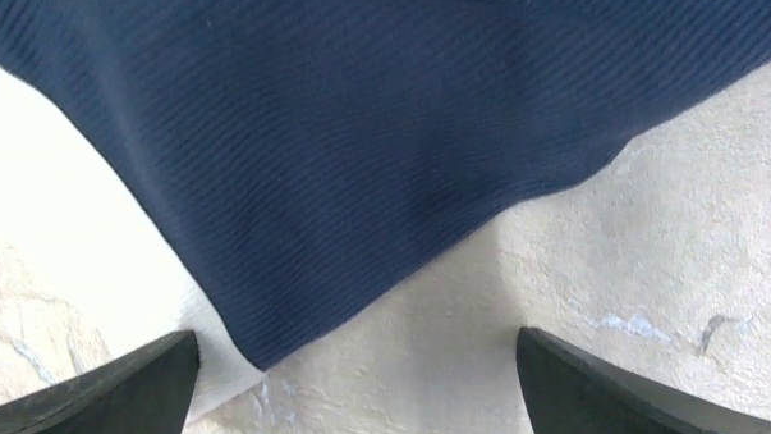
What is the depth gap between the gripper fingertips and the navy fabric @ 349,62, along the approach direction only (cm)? I'd say 2.4 centimetres.
